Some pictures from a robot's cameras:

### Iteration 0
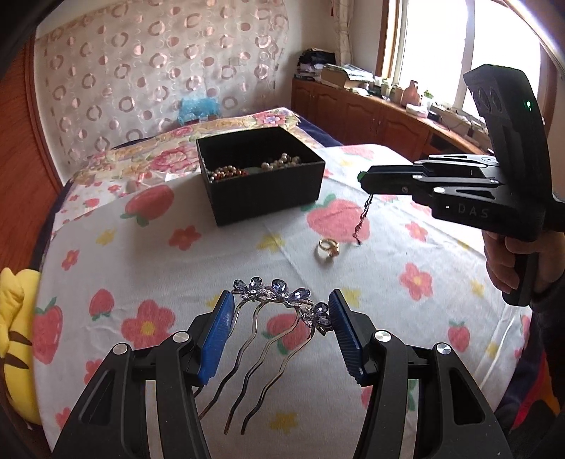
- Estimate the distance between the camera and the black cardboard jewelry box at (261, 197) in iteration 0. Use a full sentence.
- The distance from the camera to the black cardboard jewelry box at (261, 197) in iteration 0 comes out to 22.4 cm.

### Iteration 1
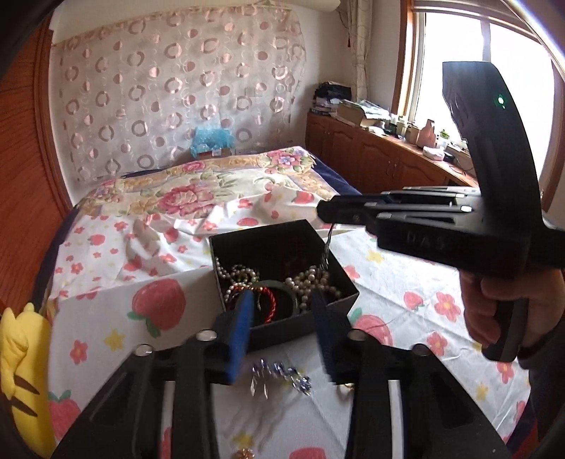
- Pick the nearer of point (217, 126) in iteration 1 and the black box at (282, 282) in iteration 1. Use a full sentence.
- Of point (217, 126) in iteration 1 and the black box at (282, 282) in iteration 1, nearest the camera position is the black box at (282, 282) in iteration 1.
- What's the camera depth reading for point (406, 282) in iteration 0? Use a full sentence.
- The image puts point (406, 282) in iteration 0 at a depth of 19.0 cm.

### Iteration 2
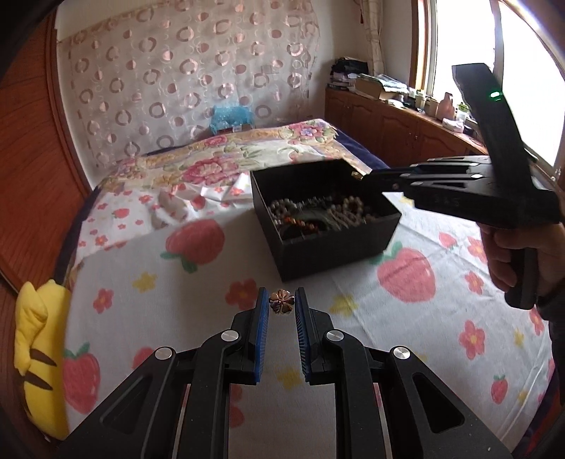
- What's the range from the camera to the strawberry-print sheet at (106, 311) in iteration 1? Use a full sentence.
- In camera coordinates, the strawberry-print sheet at (106, 311) in iteration 1 has a depth of 20.4 cm.
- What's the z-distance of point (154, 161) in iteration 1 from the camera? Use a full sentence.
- Point (154, 161) in iteration 1 appears at a camera distance of 160.0 cm.

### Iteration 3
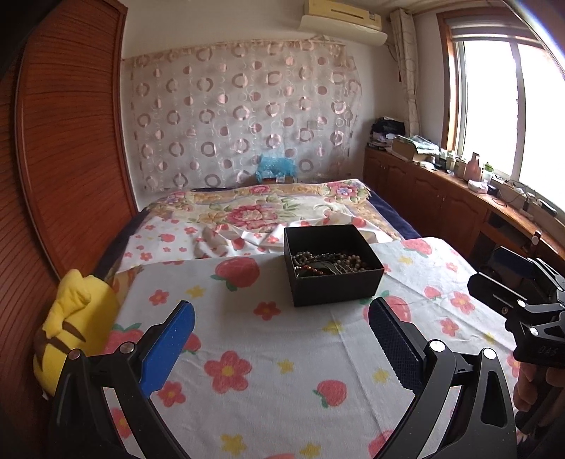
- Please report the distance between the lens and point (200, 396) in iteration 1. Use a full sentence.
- Point (200, 396) in iteration 1 has a depth from the camera of 4.5 cm.
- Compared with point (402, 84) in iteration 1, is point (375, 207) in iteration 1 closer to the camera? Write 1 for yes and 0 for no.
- 1
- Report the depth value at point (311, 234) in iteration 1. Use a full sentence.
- Seen from the camera, point (311, 234) in iteration 1 lies at a depth of 27.0 cm.
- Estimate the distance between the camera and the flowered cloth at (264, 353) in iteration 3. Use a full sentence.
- The flowered cloth at (264, 353) in iteration 3 sits 23.3 cm from the camera.
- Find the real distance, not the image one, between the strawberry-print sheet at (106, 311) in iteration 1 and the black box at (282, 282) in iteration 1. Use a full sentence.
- The distance separating the strawberry-print sheet at (106, 311) in iteration 1 and the black box at (282, 282) in iteration 1 is roughly 23.9 cm.
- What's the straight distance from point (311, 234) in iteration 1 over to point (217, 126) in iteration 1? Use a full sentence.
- Point (217, 126) in iteration 1 lies at a distance from point (311, 234) in iteration 1 of about 186.2 cm.
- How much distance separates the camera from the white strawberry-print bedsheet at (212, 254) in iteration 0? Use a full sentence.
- The white strawberry-print bedsheet at (212, 254) in iteration 0 lies at roughly 20.2 cm from the camera.
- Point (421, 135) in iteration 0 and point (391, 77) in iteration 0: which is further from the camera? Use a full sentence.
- As for point (421, 135) in iteration 0 and point (391, 77) in iteration 0, the farther away is point (391, 77) in iteration 0.
